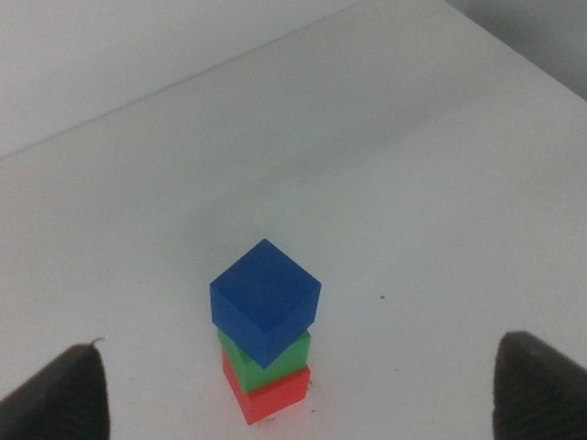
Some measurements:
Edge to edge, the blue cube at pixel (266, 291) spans 64 mm.
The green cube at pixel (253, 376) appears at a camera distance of 429 mm.
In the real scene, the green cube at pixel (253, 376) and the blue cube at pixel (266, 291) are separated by 73 mm, point to point.
